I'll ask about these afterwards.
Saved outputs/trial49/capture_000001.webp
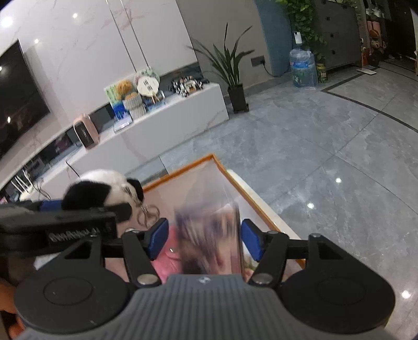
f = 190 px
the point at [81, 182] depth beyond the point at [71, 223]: 2.2 inches
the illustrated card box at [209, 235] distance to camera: 4.8 inches
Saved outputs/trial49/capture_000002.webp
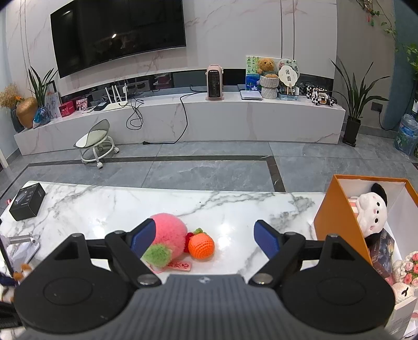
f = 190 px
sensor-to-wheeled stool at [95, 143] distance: 47.5 inches
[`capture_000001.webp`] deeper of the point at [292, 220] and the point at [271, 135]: The point at [271, 135]
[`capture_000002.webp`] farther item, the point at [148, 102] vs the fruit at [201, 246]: The point at [148, 102]
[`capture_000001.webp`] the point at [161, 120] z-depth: 50.5 inches
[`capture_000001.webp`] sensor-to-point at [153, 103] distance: 51.5 inches
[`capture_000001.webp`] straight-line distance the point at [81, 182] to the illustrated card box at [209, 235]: 4.8 inches
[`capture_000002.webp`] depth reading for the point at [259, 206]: 15.2 inches
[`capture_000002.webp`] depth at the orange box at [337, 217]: 9.6 inches
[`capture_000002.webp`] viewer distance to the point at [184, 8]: 40.4 inches
